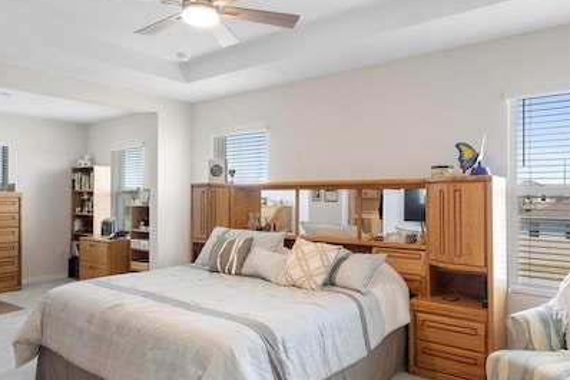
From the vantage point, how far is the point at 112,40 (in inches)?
161

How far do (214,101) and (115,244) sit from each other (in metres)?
2.41

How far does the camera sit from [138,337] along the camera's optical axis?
7.64 feet

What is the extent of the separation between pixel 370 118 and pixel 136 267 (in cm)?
369

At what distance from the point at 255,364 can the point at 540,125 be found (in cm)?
275

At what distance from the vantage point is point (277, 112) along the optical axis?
193 inches

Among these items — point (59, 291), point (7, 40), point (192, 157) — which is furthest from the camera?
point (192, 157)

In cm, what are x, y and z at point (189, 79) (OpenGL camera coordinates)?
(-103, 119, -477)

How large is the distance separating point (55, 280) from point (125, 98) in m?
3.74

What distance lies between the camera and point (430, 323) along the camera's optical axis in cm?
326

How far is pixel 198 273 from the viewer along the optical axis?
379cm

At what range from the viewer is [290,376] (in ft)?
7.16

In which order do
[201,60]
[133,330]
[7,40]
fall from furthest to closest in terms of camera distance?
[201,60] > [7,40] > [133,330]

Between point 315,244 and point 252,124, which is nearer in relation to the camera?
point 315,244

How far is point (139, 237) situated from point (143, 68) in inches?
105

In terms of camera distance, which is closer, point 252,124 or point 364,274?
point 364,274

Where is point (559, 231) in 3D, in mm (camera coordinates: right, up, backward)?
(2039, -311, -3183)

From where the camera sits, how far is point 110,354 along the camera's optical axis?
2.44 meters

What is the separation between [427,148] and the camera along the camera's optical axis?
377 centimetres

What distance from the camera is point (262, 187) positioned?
470 centimetres

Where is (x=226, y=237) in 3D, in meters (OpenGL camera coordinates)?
(-0.55, -0.46, -4.18)

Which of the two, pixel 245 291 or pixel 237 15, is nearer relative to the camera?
pixel 237 15

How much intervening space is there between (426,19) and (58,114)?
5682 millimetres
